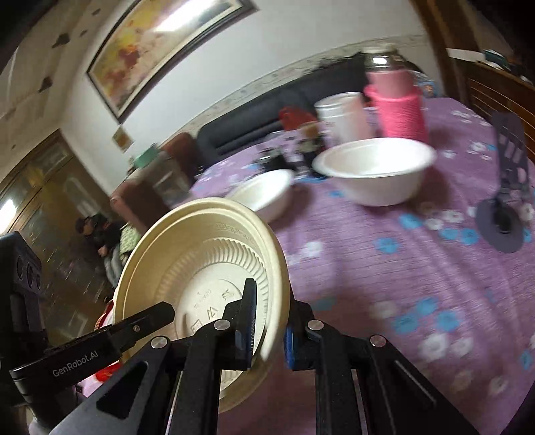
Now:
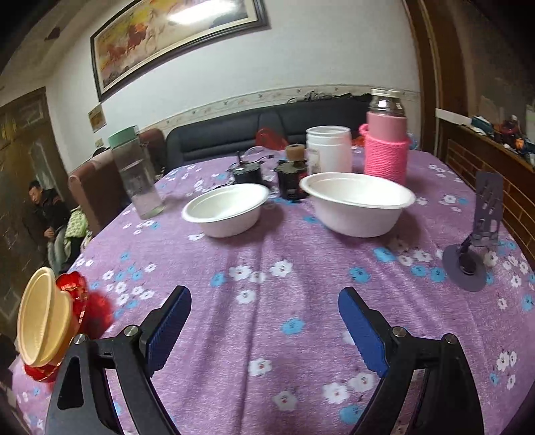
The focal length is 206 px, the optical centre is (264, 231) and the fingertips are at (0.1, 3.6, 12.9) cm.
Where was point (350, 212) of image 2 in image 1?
[366, 185]
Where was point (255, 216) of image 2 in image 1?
[283, 202]
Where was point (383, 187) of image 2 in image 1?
[400, 150]
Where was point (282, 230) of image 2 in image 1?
[310, 210]
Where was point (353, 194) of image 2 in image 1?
[370, 163]
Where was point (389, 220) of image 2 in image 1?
[408, 184]
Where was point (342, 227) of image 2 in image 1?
[364, 199]
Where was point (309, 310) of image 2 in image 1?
[341, 286]
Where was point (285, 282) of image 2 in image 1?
[316, 262]
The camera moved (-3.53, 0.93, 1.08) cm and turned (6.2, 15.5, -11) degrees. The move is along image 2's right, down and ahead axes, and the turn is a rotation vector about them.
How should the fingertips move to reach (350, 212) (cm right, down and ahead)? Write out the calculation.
In image 1: (366, 185)
Lens distortion: too large to triangulate
Estimated depth ≈ 20.1 cm
Right of the camera ≈ 9.0 cm
Down from the camera ≈ -1.9 cm
Offset = (right, down, depth) - fingertips = (9.0, -1.9, 20.1) - (0.1, 3.6, 12.9) = (8.9, -5.5, 7.2) cm
Between the fingers? no
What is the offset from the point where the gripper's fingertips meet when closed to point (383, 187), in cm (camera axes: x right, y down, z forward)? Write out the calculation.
In image 1: (400, 150)
Lens distortion: too large to triangulate
Estimated depth ≈ 26.0 cm
Right of the camera ≈ 17.4 cm
Down from the camera ≈ -6.3 cm
Offset = (right, down, depth) - fingertips = (17.4, -6.3, 26.0) - (0.1, 3.6, 12.9) = (17.3, -9.9, 13.1) cm
Between the fingers? no
